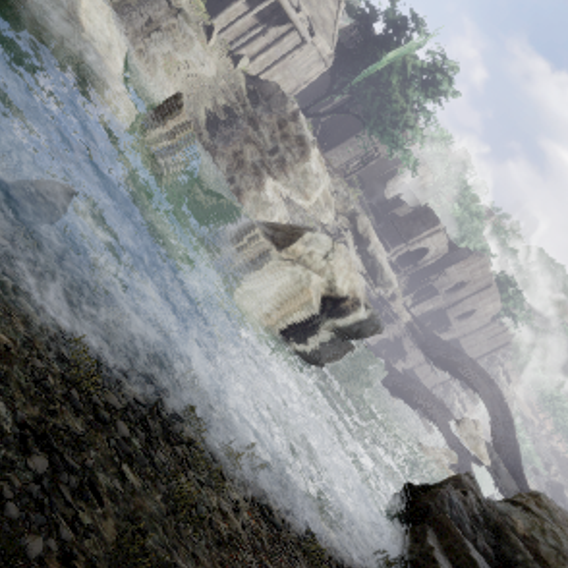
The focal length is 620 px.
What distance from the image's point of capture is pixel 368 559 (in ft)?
40.8

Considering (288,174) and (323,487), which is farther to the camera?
(288,174)

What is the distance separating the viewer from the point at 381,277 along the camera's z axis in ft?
164

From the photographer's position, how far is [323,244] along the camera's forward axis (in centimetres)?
2013

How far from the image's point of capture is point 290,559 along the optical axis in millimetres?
8626

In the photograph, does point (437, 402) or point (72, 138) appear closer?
point (72, 138)

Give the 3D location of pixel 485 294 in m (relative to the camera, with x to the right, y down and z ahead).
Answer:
(23.76, 0.39, 83.23)

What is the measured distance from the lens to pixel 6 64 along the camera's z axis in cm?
1153

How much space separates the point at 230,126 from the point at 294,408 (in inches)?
798

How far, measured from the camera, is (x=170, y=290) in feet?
43.6

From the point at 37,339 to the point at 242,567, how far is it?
3103 millimetres

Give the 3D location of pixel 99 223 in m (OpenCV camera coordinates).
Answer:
(-3.52, -1.16, 11.35)

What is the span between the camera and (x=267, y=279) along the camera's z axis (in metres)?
19.1

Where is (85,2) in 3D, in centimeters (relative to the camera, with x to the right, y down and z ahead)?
(-500, -717, 1426)

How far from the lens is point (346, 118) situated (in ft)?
198

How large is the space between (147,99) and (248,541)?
1792 cm

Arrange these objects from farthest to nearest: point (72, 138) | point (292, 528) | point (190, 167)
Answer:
point (190, 167) > point (72, 138) > point (292, 528)

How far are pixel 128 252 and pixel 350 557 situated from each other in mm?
6443

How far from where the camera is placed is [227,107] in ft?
113

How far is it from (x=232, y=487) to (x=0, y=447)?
4479mm

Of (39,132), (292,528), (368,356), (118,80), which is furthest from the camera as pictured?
(368,356)

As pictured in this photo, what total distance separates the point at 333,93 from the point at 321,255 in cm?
3279

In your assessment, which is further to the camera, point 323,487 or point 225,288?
point 225,288
